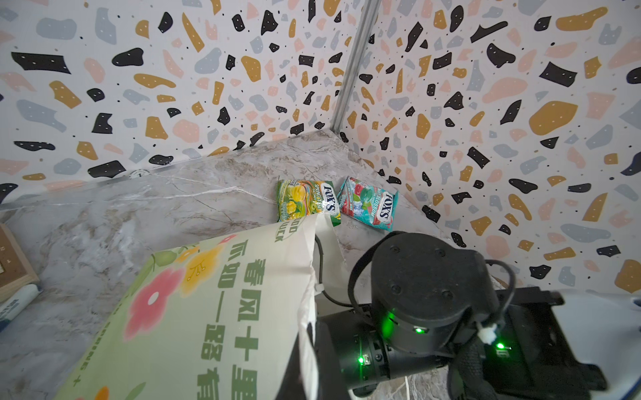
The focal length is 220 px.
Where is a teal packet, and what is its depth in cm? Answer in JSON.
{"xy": [368, 203], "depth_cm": 55.0}
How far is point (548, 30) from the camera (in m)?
0.416
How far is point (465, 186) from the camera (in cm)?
59.6
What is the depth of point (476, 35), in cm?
48.6
